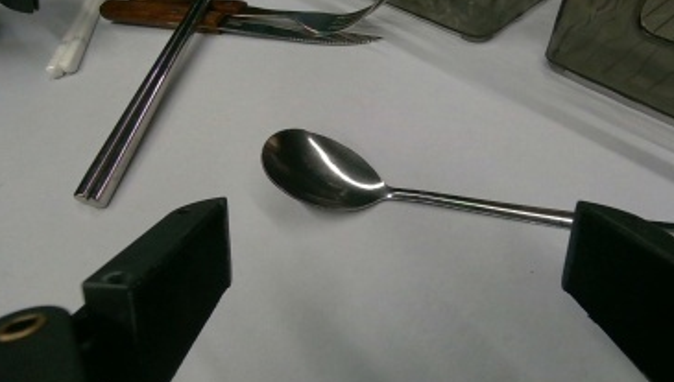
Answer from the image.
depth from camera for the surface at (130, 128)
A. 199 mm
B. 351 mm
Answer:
A.
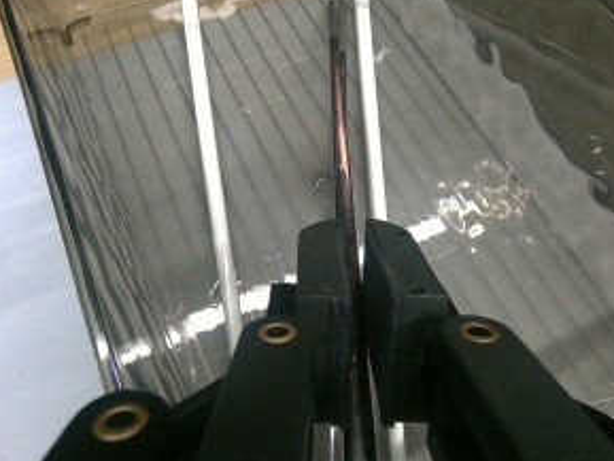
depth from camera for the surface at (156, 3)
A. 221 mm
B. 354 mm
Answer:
A.
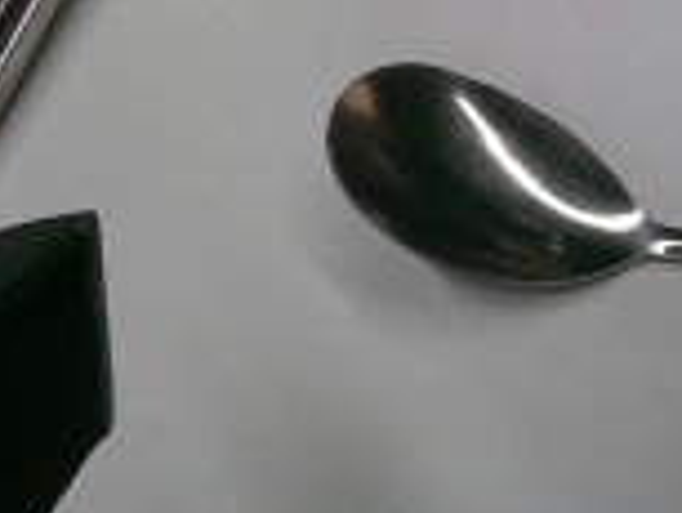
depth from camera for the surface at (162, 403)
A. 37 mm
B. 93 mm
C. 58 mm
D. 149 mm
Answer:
D.
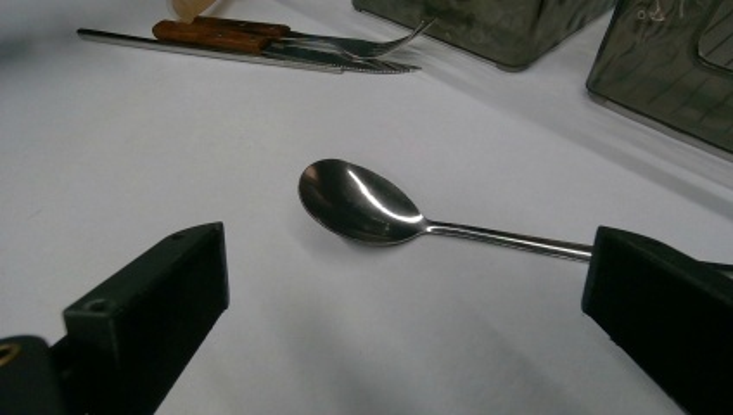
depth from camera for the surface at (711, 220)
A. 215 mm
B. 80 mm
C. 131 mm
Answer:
C.
